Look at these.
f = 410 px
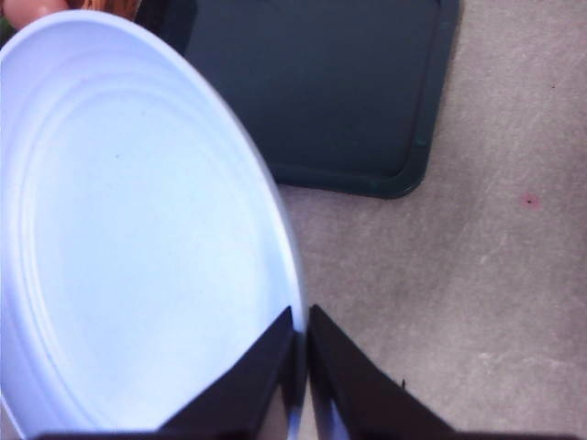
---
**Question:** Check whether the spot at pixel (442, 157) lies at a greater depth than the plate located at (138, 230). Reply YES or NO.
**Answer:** YES.

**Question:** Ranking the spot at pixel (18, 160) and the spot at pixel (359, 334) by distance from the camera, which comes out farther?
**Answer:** The spot at pixel (359, 334).

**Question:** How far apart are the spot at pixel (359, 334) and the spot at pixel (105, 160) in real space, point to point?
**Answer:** 17.8 centimeters.

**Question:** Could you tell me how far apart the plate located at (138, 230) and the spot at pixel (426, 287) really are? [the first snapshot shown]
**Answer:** 17.4 centimeters.

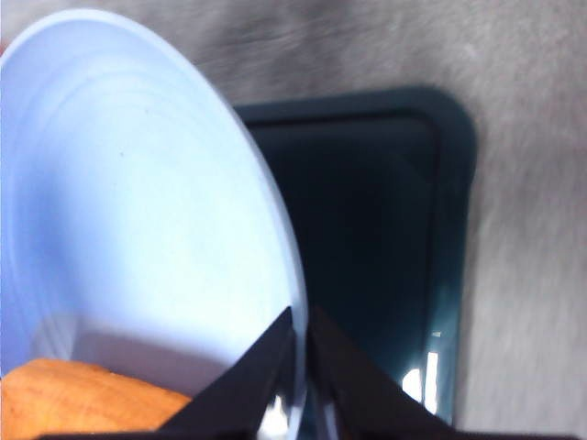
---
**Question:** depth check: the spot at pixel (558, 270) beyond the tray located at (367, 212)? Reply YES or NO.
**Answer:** NO.

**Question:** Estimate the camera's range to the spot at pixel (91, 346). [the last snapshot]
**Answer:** 19.0 centimeters.

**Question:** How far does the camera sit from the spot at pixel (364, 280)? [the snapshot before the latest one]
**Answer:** 26.9 centimeters.

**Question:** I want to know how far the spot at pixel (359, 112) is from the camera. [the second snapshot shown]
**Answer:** 18.9 centimeters.

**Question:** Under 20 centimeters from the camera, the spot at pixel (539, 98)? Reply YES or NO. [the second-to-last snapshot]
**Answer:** NO.

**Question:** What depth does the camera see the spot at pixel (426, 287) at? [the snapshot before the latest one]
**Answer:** 25.7 centimeters.

